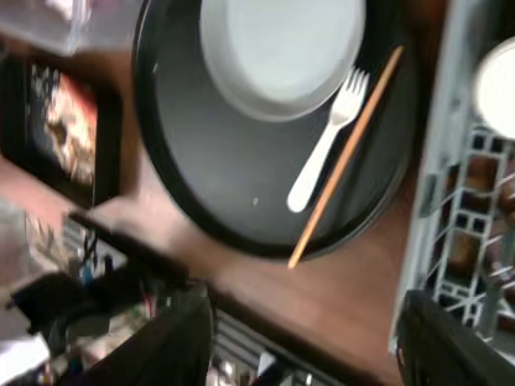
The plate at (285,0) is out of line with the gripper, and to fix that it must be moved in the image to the right.
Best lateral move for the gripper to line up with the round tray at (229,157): left.
